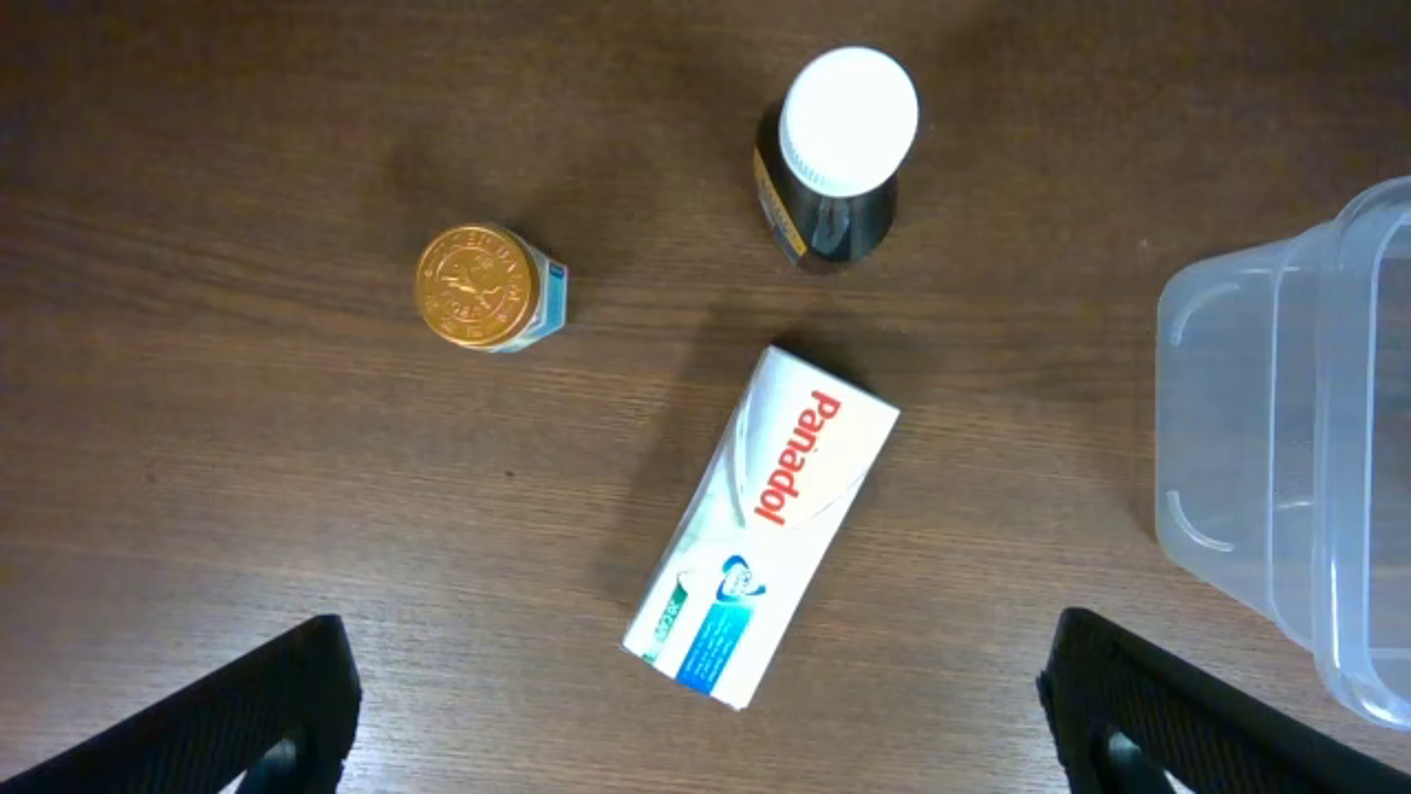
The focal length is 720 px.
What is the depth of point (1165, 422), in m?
0.260
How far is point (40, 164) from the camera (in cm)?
28.6
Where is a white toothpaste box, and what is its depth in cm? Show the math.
Pixel: (810, 426)
Edges: (681, 683), (834, 377)
Apparent size = √((834 - 681)² + (683 - 377)²) = 342 px
Physical size ≈ 12.0 cm
Distance = focal length · physical size / apparent size = 720 · 12.0 / 342 = 25.3 cm
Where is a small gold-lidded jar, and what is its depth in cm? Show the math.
Pixel: (492, 287)
Edges: (481, 350), (502, 228)
Apparent size = √((502 - 481)² + (350 - 228)²) = 124 px
Physical size ≈ 3.9 cm
Distance = focal length · physical size / apparent size = 720 · 3.9 / 124 = 22.6 cm
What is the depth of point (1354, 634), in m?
0.176
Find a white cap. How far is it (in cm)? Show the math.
Pixel: (849, 102)
Edges: (848, 47), (848, 195)
Apparent size = 195 - 47 = 148 px
Physical size ≈ 3.2 cm
Distance = focal length · physical size / apparent size = 720 · 3.2 / 148 = 15.6 cm
